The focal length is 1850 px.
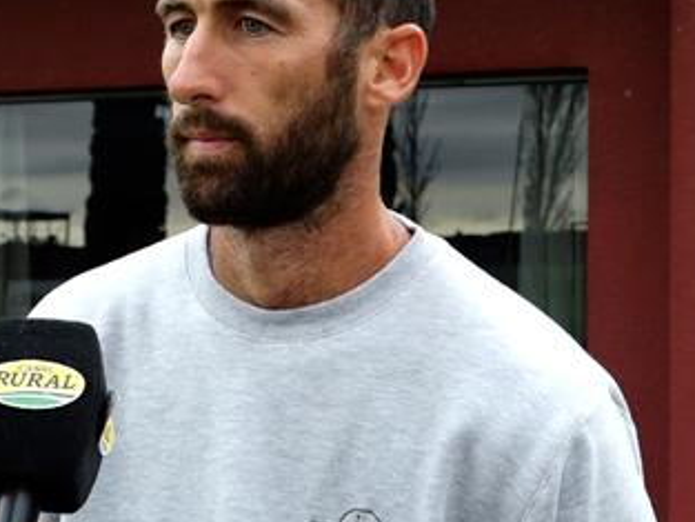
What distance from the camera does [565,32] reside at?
6272 millimetres

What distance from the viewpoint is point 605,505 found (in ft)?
6.85

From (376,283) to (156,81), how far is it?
4.98 m

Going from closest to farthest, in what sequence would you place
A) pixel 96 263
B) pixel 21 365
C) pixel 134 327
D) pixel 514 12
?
pixel 21 365
pixel 134 327
pixel 514 12
pixel 96 263

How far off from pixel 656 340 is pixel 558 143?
33.4 inches

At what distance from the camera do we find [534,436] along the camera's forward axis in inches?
82.0

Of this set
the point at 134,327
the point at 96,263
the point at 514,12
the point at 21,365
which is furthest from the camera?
the point at 96,263

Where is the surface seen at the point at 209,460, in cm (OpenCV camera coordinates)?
(-17, 24, 223)

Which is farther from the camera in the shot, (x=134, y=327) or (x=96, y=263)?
(x=96, y=263)

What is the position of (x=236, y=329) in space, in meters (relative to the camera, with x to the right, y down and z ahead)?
(-0.14, 0.08, 2.27)

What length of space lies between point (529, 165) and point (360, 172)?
436cm

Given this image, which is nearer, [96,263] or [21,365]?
[21,365]

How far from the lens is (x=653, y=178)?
610 cm

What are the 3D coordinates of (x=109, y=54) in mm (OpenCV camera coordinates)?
(-933, -812, 7221)

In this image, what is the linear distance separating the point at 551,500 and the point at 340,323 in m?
0.34

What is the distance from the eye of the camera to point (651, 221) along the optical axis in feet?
20.0

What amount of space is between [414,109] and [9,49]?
5.82 feet

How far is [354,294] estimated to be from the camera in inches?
88.2

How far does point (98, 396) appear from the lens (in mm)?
2020

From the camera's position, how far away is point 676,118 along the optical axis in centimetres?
576

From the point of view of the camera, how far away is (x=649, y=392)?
609 cm

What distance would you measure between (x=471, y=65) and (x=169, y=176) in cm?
151

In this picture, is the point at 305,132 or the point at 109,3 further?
the point at 109,3
